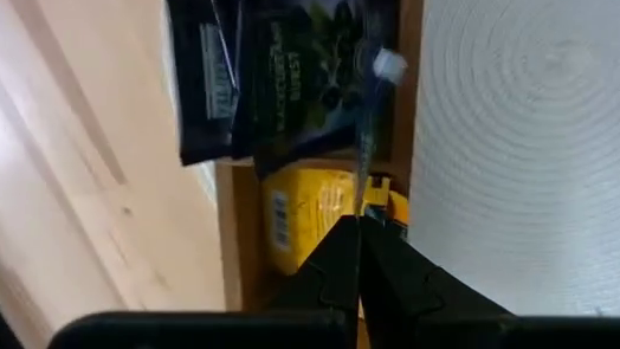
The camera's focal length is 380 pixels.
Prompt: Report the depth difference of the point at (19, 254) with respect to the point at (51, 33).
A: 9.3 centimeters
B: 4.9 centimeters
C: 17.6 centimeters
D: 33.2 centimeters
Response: B: 4.9 centimeters

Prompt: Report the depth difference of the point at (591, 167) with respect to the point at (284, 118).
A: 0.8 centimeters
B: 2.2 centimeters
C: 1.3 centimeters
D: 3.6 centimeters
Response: D: 3.6 centimeters

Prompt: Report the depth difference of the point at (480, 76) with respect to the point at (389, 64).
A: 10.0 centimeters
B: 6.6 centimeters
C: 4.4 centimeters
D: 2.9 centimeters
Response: C: 4.4 centimeters

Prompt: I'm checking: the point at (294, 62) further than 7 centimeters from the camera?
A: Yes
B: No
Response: A: Yes

